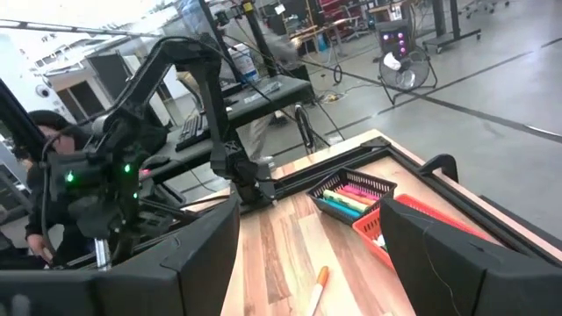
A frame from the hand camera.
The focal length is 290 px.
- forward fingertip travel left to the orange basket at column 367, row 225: 30.9 centimeters
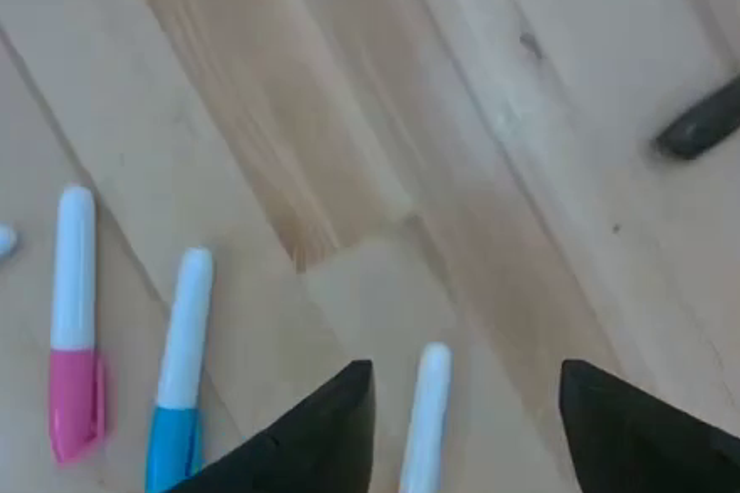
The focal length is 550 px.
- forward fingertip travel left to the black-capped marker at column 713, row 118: 7.7 centimeters
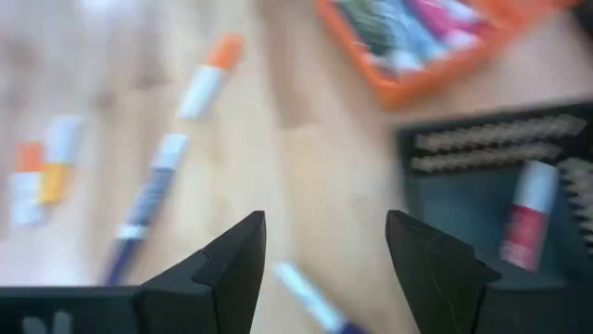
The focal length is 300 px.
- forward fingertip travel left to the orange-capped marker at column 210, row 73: 17.6 centimeters
